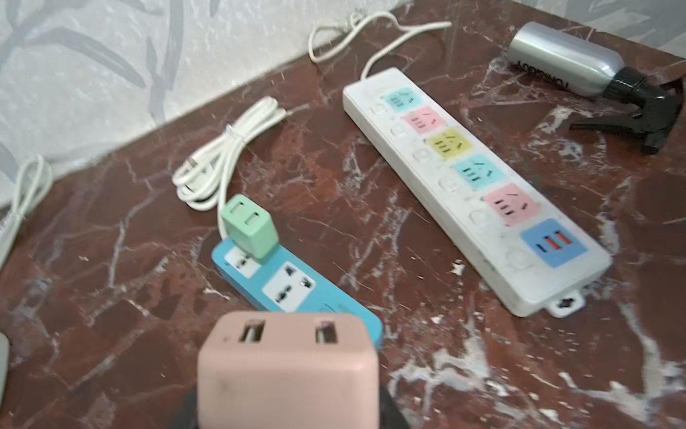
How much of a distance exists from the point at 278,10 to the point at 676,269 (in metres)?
0.542

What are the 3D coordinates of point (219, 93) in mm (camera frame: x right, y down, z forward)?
(-205, -186, 533)

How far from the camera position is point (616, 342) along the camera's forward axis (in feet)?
0.923

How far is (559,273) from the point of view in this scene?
0.281m

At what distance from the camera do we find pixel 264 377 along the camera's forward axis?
71 mm

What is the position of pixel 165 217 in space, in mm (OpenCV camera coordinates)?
(-207, 3, 368)

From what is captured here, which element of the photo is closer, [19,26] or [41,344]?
[41,344]

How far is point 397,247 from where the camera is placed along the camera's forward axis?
1.096 ft

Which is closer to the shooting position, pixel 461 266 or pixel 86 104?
pixel 461 266

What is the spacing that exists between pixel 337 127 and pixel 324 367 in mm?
392

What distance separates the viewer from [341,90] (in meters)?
0.485

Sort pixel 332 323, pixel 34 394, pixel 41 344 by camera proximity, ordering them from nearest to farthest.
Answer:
pixel 332 323 < pixel 34 394 < pixel 41 344

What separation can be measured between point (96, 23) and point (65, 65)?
0.209 ft

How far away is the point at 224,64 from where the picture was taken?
1.685ft

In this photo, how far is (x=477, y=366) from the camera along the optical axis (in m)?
0.273

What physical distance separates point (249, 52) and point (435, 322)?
1.517 ft

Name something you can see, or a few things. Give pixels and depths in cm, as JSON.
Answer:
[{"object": "pink plug", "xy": [287, 413], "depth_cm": 7.1}]

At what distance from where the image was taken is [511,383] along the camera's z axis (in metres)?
0.266
